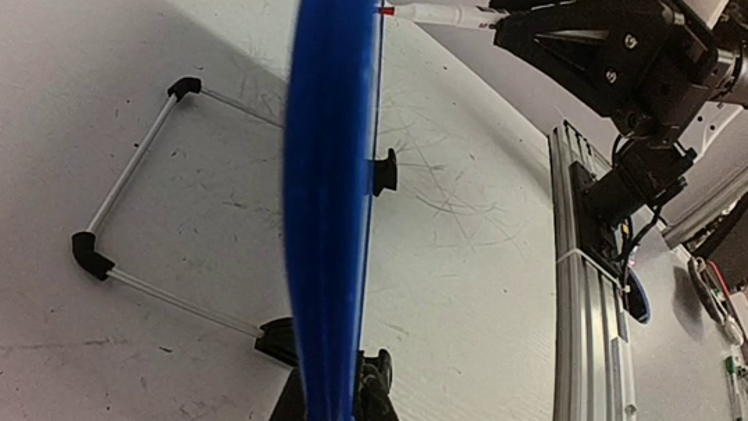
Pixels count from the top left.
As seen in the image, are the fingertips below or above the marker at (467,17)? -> The fingertips appear below the marker at (467,17) in the image.
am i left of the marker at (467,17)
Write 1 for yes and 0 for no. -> 1
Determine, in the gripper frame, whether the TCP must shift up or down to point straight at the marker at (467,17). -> It's up in the gripper's frame.
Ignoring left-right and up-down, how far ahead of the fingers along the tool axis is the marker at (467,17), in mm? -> Close to 137 mm.
